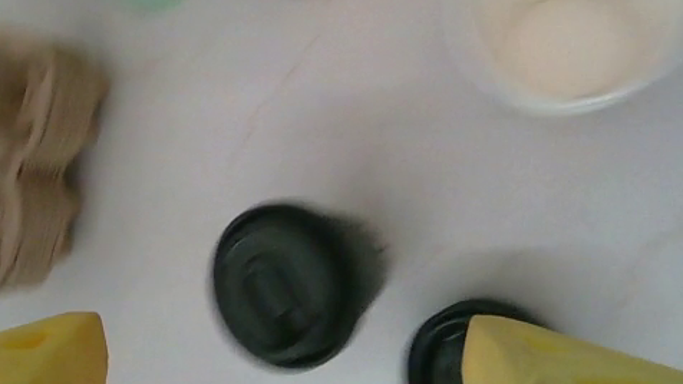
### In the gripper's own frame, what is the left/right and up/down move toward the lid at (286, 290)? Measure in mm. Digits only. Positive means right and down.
[1, 122]

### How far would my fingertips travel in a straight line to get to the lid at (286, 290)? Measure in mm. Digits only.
193

